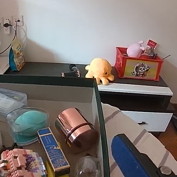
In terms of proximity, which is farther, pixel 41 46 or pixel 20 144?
pixel 41 46

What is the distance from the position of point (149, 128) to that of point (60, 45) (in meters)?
0.932

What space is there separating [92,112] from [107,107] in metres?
0.042

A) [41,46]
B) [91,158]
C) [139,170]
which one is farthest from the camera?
[41,46]

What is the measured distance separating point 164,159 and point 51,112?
21.8 cm

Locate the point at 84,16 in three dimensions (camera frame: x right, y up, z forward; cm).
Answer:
(-0.3, 52.6, 117.7)

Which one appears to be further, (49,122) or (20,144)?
(49,122)

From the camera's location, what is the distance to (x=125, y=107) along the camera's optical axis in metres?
1.088

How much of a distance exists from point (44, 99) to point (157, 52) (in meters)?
1.246

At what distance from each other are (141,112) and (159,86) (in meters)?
0.237

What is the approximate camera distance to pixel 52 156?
0.620ft

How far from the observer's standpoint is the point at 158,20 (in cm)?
120.3

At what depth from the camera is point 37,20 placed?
116.6 cm

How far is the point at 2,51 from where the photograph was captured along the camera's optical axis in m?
1.234

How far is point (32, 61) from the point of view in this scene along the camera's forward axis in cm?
131.2

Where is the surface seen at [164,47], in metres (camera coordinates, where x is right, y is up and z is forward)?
(0.664, 0.336, 1.304)

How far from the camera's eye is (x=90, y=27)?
3.989 ft

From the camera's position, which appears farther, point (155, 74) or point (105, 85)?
point (155, 74)

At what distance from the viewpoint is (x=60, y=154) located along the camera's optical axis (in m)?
0.194

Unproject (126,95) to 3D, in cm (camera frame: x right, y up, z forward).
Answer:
(26.0, -4.5, 113.4)

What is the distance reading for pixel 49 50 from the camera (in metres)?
1.285

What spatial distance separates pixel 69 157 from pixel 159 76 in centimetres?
120.8

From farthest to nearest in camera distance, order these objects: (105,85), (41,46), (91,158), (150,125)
(41,46) → (150,125) → (105,85) → (91,158)
